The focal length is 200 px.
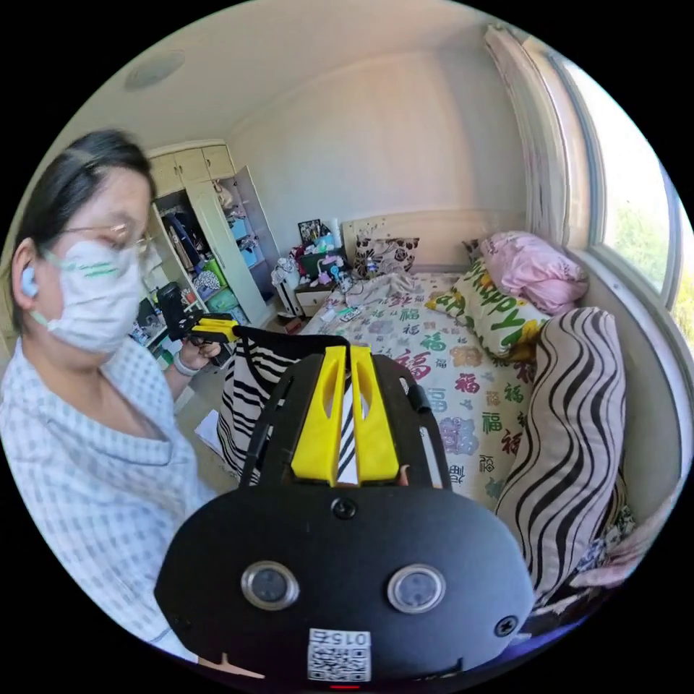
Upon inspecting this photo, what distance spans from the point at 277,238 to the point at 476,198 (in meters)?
2.552

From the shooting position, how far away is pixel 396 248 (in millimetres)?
1797

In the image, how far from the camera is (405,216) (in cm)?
175.3

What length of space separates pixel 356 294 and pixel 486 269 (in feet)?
3.627

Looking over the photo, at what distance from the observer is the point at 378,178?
162.6 cm

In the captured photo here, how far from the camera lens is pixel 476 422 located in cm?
72.1

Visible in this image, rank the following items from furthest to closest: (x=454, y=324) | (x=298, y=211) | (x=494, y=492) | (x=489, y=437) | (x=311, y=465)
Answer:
(x=298, y=211) → (x=454, y=324) → (x=489, y=437) → (x=494, y=492) → (x=311, y=465)

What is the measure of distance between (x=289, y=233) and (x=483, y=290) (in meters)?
2.475

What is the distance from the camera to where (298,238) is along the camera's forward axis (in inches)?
96.50

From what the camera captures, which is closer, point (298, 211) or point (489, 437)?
point (489, 437)

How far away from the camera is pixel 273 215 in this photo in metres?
2.342

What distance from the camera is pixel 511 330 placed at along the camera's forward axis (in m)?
0.798

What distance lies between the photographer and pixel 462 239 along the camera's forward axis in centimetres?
162.3

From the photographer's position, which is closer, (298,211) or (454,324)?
(454,324)

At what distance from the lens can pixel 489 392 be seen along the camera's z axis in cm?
80.4

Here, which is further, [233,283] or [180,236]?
[233,283]

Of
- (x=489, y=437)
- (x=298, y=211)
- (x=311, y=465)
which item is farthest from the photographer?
(x=298, y=211)

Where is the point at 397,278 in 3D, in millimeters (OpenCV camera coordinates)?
(445, -658, 1722)

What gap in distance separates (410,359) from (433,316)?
1.490ft

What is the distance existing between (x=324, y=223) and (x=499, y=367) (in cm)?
230.2

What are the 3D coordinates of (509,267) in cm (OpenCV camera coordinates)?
(90.2, -47.0, 86.2)

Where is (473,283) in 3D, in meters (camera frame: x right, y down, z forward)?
(0.892, -0.483, 1.229)

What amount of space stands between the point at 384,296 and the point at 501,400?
1.241m
